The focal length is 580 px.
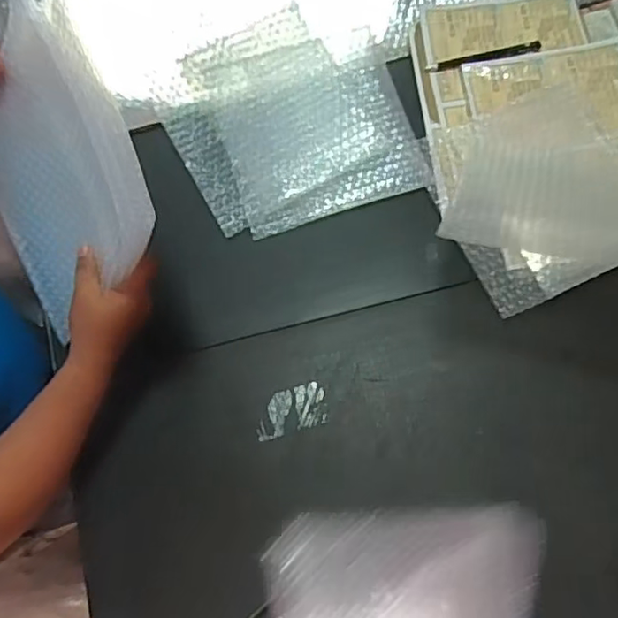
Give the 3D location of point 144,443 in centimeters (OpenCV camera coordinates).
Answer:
(-17.1, 14.2, 61.0)

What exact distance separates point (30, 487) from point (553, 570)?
0.520m

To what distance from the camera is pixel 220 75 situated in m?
0.803

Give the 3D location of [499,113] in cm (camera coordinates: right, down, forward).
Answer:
(24.0, -24.1, 74.4)

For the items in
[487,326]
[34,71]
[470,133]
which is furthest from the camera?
[470,133]

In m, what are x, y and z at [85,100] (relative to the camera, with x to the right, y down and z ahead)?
(-0.185, -0.171, 0.521)

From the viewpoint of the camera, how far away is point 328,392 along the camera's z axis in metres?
0.640

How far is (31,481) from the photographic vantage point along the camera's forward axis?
561 millimetres

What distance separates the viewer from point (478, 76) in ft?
2.542

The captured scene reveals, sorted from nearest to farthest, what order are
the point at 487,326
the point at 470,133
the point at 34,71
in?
the point at 34,71, the point at 487,326, the point at 470,133

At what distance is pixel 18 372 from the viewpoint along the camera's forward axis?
724 mm

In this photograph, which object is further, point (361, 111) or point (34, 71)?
point (361, 111)

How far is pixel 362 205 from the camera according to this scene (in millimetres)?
725

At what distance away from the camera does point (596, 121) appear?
0.726 meters

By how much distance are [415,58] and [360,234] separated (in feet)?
0.844

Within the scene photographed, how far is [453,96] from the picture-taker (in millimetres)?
770

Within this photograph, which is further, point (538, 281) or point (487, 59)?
point (487, 59)

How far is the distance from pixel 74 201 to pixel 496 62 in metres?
0.548

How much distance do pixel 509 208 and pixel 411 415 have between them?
0.909ft

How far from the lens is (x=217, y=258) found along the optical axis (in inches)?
28.26

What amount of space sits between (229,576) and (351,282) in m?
0.360

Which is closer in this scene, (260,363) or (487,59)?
(260,363)

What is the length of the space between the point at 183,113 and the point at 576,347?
0.566 meters
